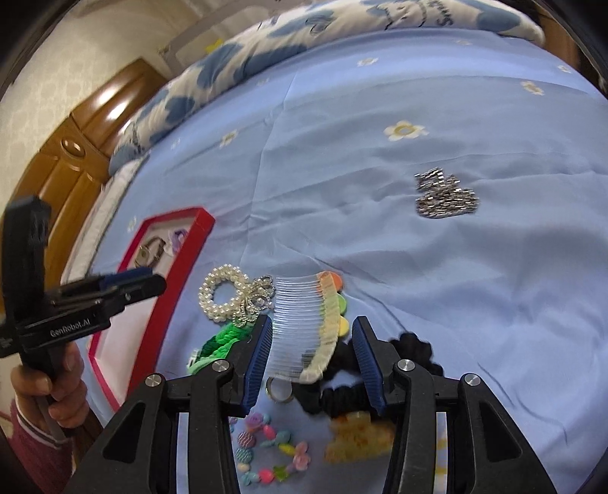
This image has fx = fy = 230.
Of pixel (248, 376) and pixel (325, 86), the more remote from the camera is pixel (325, 86).
Of pixel (484, 210) and pixel (244, 91), the more remote from the camera is pixel (244, 91).
Of pixel (276, 93) and pixel (339, 282), the more remote from the camera is pixel (276, 93).
distance from pixel (484, 210) to pixel (223, 88) is roughly 870 mm
